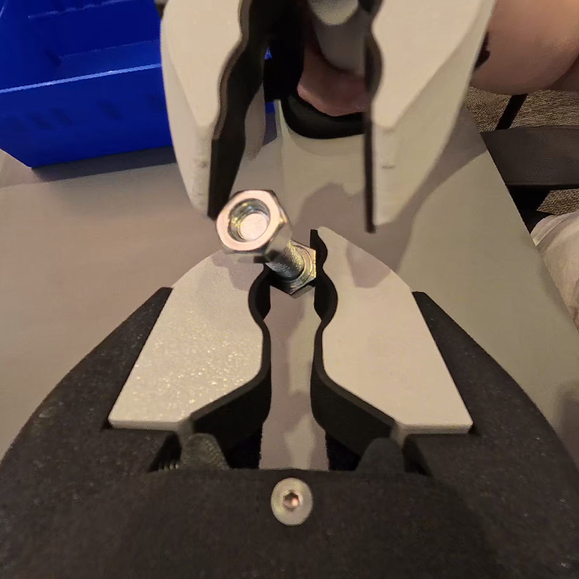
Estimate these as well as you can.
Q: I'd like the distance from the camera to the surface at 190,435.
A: I'd estimate 6.6 cm.
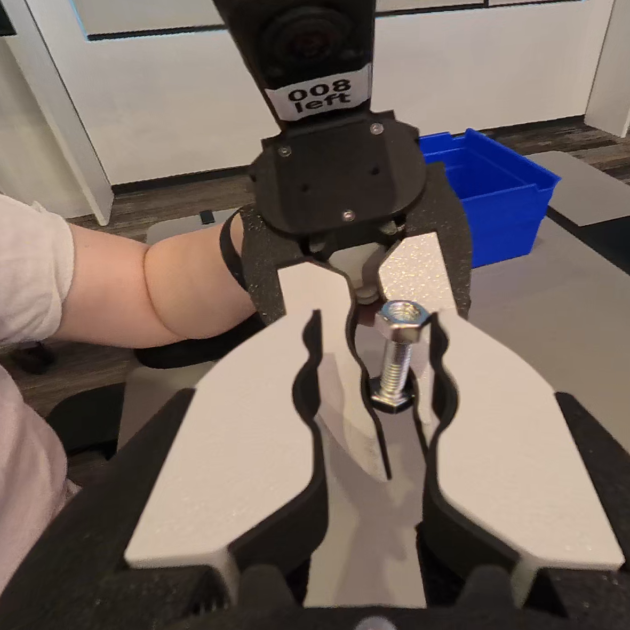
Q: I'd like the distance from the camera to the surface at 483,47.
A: I'd estimate 275.3 cm.
